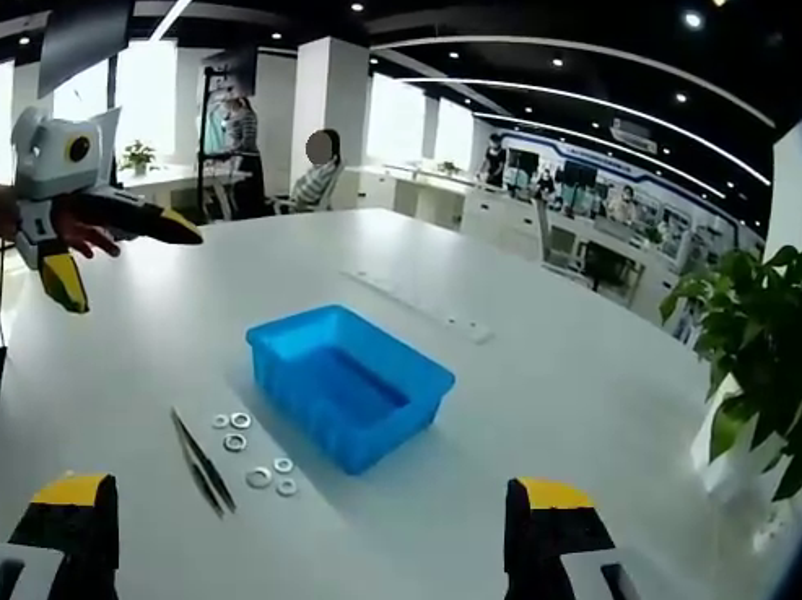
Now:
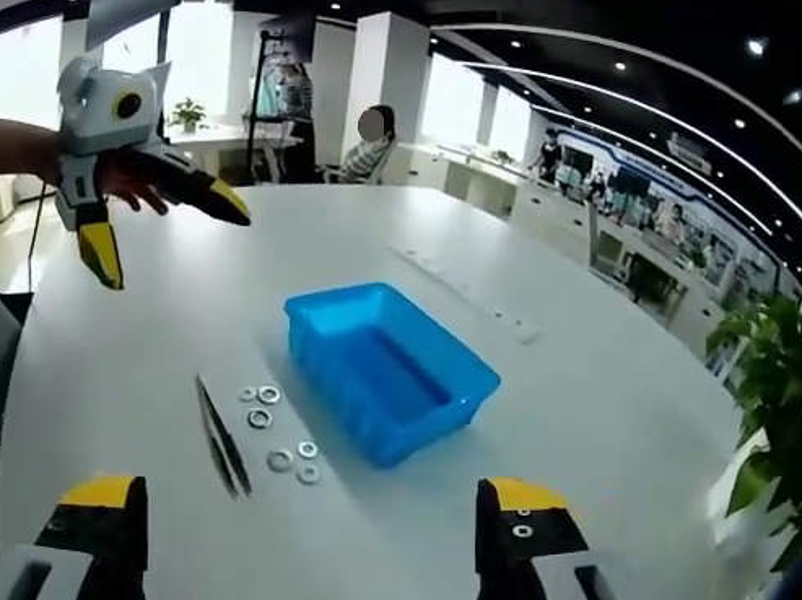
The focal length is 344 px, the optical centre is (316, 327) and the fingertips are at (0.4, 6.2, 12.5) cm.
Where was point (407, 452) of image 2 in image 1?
[375, 458]
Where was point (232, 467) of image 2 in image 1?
[215, 488]
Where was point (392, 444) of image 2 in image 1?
[361, 452]
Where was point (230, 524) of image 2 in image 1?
[215, 540]
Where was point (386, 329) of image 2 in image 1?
[344, 347]
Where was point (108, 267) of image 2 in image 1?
[72, 291]
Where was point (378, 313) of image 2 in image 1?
[335, 333]
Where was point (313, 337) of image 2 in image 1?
[276, 363]
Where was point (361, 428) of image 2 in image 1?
[330, 440]
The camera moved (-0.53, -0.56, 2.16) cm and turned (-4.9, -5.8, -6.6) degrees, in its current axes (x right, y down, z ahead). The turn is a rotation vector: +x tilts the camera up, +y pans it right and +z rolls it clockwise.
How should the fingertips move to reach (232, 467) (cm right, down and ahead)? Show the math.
Match in image 1: (215, 488)
Lens distortion: too large to triangulate
Estimated depth ≈ 22.2 cm
Right of the camera ≈ -5.9 cm
Down from the camera ≈ 9.8 cm
From the fingertips = (right, down, depth) - fingertips = (-5.9, 9.8, 22.2) - (0.4, 6.2, 12.5) = (-6.3, 3.6, 9.7) cm
Between the fingers? no
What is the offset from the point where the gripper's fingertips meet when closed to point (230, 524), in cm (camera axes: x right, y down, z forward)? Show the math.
Match in image 1: (215, 540)
Lens distortion: too large to triangulate
Estimated depth ≈ 18.7 cm
Right of the camera ≈ -5.4 cm
Down from the camera ≈ 12.5 cm
From the fingertips = (right, down, depth) - fingertips = (-5.4, 12.5, 18.7) - (0.4, 6.2, 12.5) = (-5.8, 6.3, 6.2) cm
Between the fingers? no
